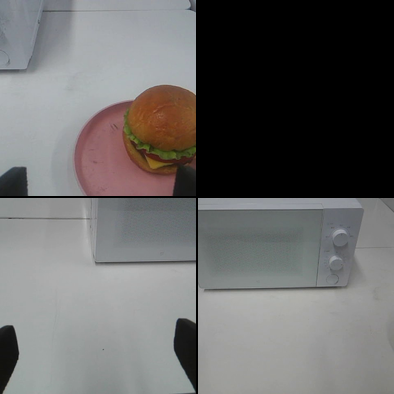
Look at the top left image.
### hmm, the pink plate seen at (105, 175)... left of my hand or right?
Right.

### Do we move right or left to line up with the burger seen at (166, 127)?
Right.

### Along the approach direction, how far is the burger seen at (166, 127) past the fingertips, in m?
0.195 m.

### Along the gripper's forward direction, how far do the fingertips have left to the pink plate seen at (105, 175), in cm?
22.8 cm.

